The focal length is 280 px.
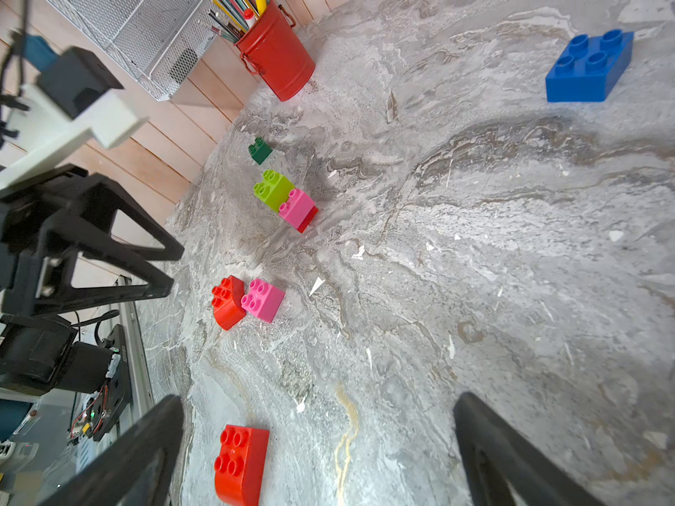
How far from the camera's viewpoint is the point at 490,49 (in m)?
0.272

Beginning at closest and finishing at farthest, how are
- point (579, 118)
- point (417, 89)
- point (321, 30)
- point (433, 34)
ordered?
1. point (579, 118)
2. point (417, 89)
3. point (433, 34)
4. point (321, 30)

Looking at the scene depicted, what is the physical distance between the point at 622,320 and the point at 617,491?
0.216 ft

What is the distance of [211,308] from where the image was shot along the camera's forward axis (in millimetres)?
361

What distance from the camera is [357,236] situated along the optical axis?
0.265 metres

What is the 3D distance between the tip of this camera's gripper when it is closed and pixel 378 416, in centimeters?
10.5

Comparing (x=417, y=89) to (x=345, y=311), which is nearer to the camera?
(x=345, y=311)

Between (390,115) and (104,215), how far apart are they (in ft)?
0.949

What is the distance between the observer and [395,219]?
24.9 centimetres

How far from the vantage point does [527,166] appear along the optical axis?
20.1 cm

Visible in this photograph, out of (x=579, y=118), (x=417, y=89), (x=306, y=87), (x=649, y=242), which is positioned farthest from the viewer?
(x=306, y=87)

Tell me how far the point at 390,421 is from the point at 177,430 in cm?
12.9

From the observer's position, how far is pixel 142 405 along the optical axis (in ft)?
1.134

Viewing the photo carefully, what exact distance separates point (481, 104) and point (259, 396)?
1.007ft

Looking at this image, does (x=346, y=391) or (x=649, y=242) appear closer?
(x=649, y=242)

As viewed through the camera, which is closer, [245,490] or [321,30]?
[245,490]

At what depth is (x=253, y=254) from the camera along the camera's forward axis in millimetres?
361

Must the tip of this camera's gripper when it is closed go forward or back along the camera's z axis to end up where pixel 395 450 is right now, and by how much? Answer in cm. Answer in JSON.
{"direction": "forward", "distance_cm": 7.4}

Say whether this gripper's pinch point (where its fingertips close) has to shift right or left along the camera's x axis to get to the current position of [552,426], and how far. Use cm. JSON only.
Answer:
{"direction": "right", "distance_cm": 10.4}

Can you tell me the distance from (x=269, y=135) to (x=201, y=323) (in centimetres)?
32.8

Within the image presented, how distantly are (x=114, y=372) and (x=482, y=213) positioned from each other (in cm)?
52.0

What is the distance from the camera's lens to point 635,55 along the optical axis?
0.633 feet

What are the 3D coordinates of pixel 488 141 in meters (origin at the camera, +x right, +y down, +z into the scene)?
(0.118, -0.082, 0.228)

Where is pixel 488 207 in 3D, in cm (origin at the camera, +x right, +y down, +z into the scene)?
(10.5, -3.0, 20.4)

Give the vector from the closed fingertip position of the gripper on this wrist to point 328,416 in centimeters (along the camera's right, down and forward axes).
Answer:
(-0.2, 5.9, 10.8)

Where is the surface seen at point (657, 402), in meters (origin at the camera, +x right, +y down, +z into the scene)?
(0.131, 0.057, 0.125)

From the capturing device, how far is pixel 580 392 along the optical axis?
0.138 m
